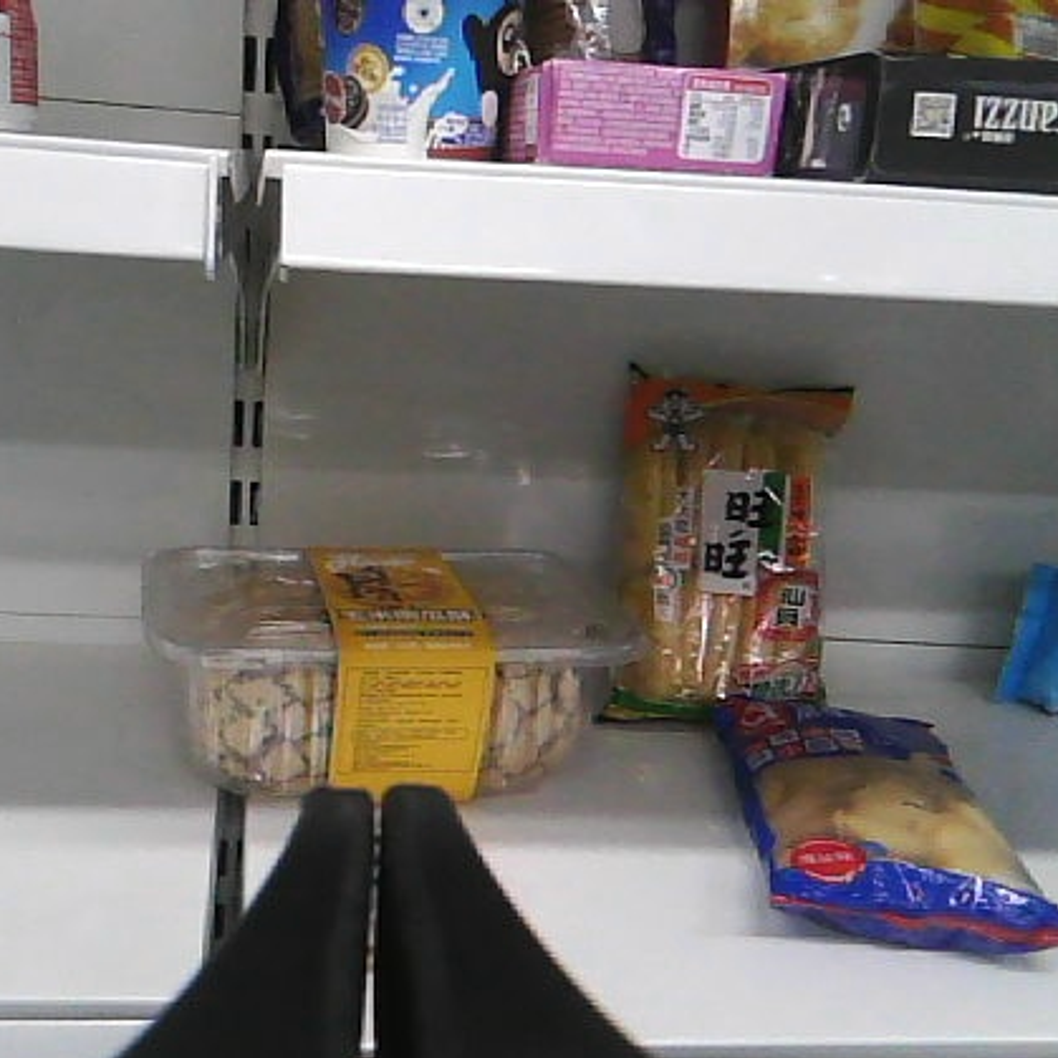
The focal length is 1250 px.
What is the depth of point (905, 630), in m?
0.81
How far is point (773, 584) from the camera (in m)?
0.70
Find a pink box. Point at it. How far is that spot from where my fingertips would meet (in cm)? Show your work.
Where the fingertips would meet: at (377, 879), depth ~ 12.0 cm
Pink box: at (579, 112), depth ~ 43.1 cm
Forward = object depth - fingertip depth = 43.1 - 12.0 = 31.1 cm
Right of the fingertips ~ 7.0 cm
Down from the fingertips ~ -18.7 cm
Total distance = sqrt(forward**2 + right**2 + down**2) = sqrt(31.1**2 + 7.0**2 + (-18.7)**2) = 37.0 cm
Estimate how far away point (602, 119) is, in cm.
43.2
